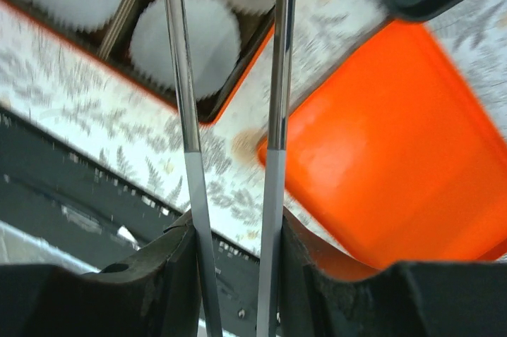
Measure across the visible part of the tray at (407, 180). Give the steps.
Real size ≈ 21.2 cm
Edge pixels: (324, 227), (483, 111)
Size in the image = sqrt((483 - 324)^2 + (227 - 111)^2) = 197 px
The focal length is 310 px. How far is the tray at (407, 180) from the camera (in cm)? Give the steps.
Distance from the camera = focal length * real size / size in the image = 310 * 21.2 / 197 = 33.4 cm
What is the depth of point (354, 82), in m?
0.31
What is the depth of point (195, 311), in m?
0.11
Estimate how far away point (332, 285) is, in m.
0.05
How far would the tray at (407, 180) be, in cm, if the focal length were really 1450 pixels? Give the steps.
Distance from the camera = focal length * real size / size in the image = 1450 * 21.2 / 197 = 156.0 cm
